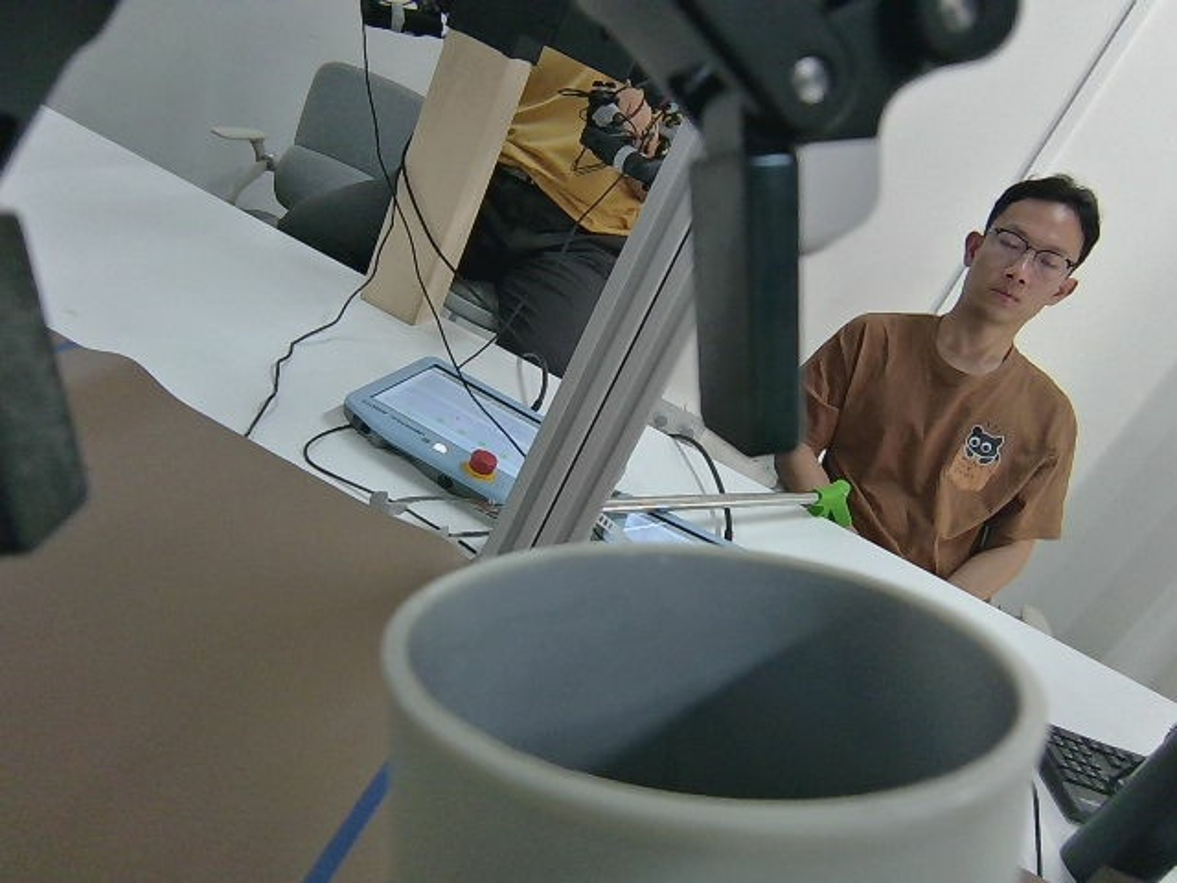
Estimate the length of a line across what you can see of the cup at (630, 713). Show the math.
Real size ≈ 8.3 cm
Edge pixels: (394, 713), (1043, 713)
Size in pixels = 1043 − 394 = 649 px
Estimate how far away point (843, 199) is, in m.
0.129
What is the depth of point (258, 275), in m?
1.179
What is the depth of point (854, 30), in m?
0.106
